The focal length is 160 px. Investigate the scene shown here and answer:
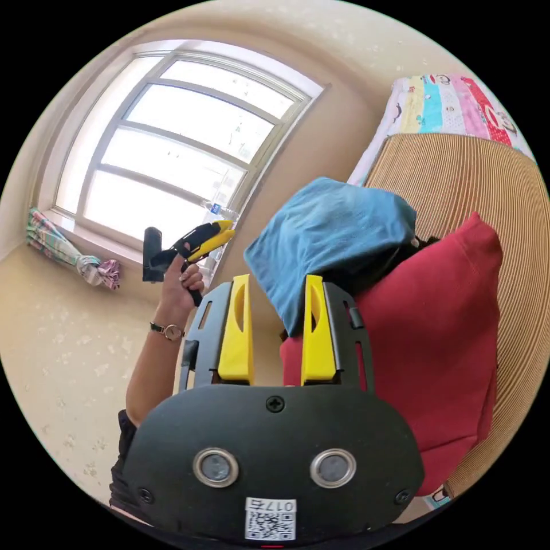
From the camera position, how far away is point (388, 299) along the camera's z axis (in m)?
0.133

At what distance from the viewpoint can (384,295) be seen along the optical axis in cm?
13.8

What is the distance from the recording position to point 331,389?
0.048 m

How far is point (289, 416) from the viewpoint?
4.1 cm

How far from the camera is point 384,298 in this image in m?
0.137

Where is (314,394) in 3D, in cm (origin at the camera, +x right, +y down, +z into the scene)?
(1.4, 3.9, 4.6)

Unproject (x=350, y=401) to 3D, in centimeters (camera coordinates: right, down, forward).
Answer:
(2.6, 4.2, 4.3)

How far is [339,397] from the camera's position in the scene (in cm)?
4.5

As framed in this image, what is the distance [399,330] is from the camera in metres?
0.116

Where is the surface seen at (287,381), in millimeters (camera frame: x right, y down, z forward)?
(17, 137, 194)

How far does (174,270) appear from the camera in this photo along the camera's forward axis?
0.910 feet

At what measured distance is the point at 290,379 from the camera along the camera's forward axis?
0.624 feet
